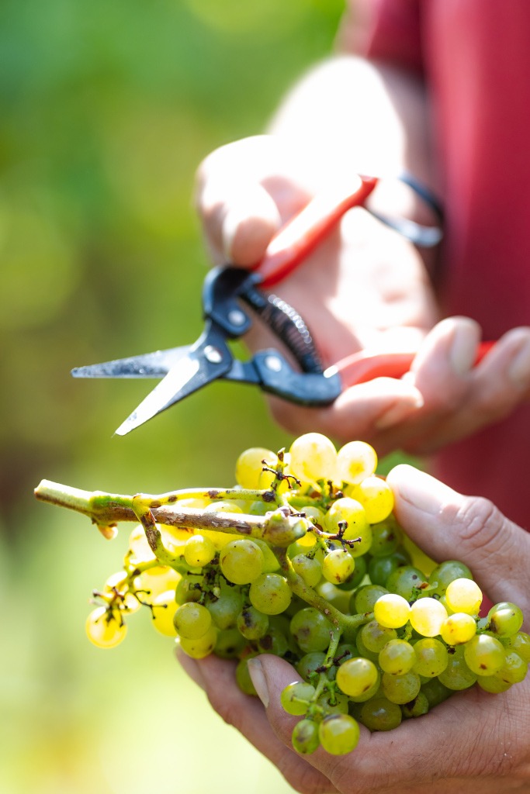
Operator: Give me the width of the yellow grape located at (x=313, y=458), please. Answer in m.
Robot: 0.016 m
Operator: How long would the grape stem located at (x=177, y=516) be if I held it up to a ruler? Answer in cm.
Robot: 8.4 cm
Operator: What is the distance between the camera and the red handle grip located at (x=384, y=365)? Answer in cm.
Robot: 48.0 cm
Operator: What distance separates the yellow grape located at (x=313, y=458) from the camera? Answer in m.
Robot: 0.385 m
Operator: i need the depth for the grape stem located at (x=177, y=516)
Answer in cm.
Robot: 36.7 cm
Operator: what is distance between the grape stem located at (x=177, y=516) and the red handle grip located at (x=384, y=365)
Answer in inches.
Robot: 5.7 in
